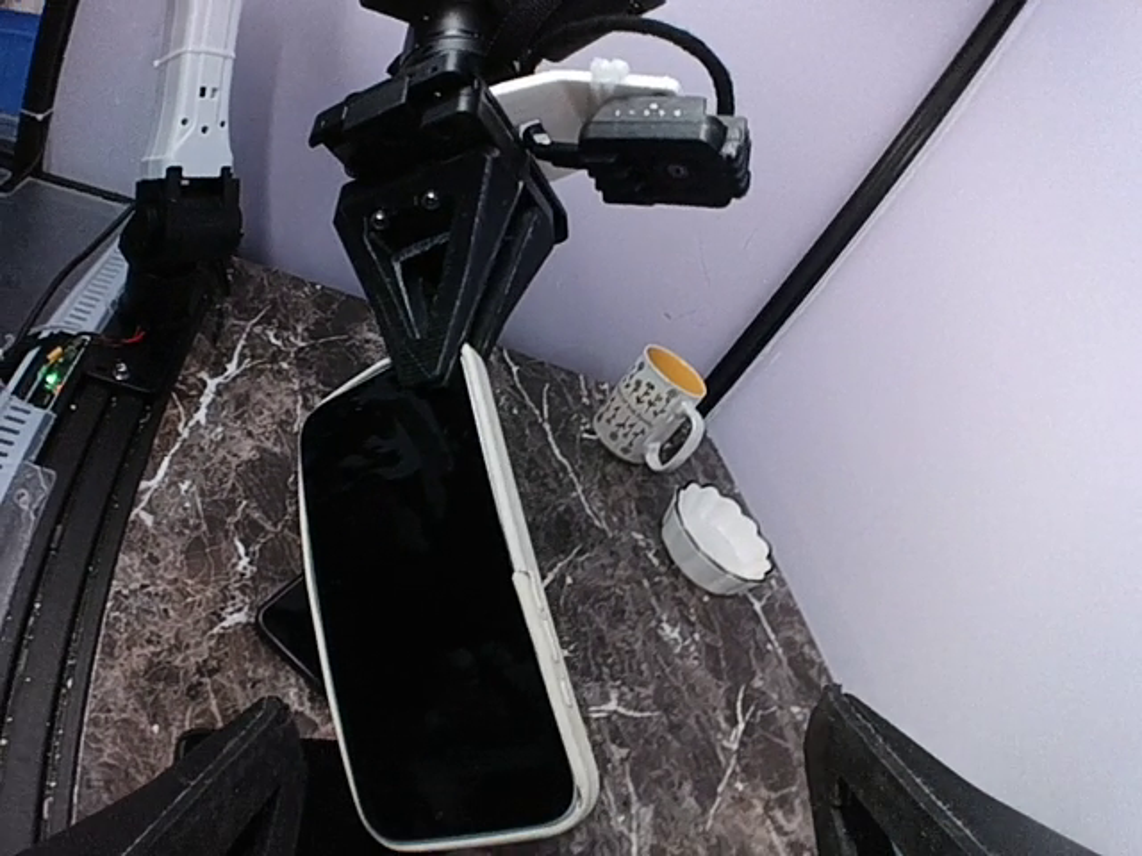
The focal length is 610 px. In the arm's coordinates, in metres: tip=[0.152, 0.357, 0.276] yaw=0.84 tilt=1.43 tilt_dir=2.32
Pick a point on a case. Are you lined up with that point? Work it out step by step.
Case: at (529, 584)
Going straight down, the gripper lands at: (380, 846)
Offset right in the picture ≈ 0.006 m
Offset up in the picture ≈ 0.055 m
Picture right, in the arm's axes = (cos(yaw), sin(yaw)) = (cos(0.84), sin(0.84)) = (0.667, 0.745)
Picture up, in the arm's axes = (-sin(yaw), cos(yaw)) = (-0.745, 0.667)
Move = offset right × picture right + offset up × picture up = 0.006 × (0.667, 0.745) + 0.055 × (-0.745, 0.667) = (-0.037, 0.041) m
Target = tip + move = (0.152, 0.357) + (-0.037, 0.041) = (0.115, 0.398) m
Distance to move = √((-0.037)² + 0.041²) = 0.055 m
Lined up (within 0.02 m)? 0.055 ≥ 0.02, so no
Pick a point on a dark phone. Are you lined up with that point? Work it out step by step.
Dark phone: at (450, 732)
Going straight down, the gripper lands at: (380, 846)
Offset right in the picture ≈ 0.004 m
Offset up in the picture ≈ 0.028 m
Picture right, in the arm's axes = (cos(yaw), sin(yaw)) = (cos(0.84), sin(0.84)) = (0.667, 0.745)
Picture up, in the arm's axes = (-sin(yaw), cos(yaw)) = (-0.745, 0.667)
Move = offset right × picture right + offset up × picture up = 0.004 × (0.667, 0.745) + 0.028 × (-0.745, 0.667) = (-0.018, 0.022) m
Target = tip + move = (0.152, 0.357) + (-0.018, 0.022) = (0.134, 0.379) m
Distance to move = √((-0.018)² + 0.022²) = 0.028 m
Lined up (within 0.02 m)? 0.028 ≥ 0.02, so no
